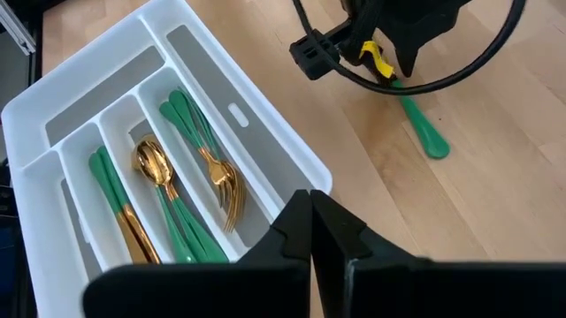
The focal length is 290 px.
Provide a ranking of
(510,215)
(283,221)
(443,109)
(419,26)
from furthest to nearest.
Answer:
(443,109) → (510,215) → (419,26) → (283,221)

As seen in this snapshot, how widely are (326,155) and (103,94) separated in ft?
1.173

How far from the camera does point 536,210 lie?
0.255m

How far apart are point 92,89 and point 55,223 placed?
213mm

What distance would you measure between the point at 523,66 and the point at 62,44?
711 mm

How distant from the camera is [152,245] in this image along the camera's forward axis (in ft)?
1.043

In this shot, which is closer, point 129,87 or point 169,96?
point 169,96

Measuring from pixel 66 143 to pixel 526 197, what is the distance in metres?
0.506

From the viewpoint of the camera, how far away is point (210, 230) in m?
0.307

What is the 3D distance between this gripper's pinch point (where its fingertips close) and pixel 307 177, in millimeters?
203

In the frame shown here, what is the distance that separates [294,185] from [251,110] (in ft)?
0.366

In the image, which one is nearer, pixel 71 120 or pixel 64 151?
pixel 64 151

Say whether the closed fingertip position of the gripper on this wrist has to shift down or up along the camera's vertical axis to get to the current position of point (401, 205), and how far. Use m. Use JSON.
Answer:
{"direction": "down", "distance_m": 0.027}

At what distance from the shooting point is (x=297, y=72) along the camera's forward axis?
377 millimetres

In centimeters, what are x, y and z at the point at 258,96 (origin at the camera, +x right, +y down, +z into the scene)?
(-2.6, -6.6, 30.8)

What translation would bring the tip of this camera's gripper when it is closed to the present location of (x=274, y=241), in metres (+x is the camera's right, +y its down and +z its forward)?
(-0.013, 0.001, -0.041)

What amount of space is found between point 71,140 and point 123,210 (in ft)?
0.381

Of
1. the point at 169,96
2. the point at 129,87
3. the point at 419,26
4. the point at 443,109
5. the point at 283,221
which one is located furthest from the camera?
the point at 129,87

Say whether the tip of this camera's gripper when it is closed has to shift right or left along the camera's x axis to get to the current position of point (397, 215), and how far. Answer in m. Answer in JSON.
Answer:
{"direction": "right", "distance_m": 0.101}

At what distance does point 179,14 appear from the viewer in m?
0.438

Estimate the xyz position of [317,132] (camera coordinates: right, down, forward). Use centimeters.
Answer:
(3.9, -3.1, 33.7)

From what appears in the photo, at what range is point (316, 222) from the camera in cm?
8.6

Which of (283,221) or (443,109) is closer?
(283,221)

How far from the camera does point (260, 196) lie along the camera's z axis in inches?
11.73

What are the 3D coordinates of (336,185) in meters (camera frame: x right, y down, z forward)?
(0.057, 0.028, 0.308)

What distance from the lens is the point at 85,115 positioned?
0.437 metres

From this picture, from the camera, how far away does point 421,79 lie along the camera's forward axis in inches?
13.02
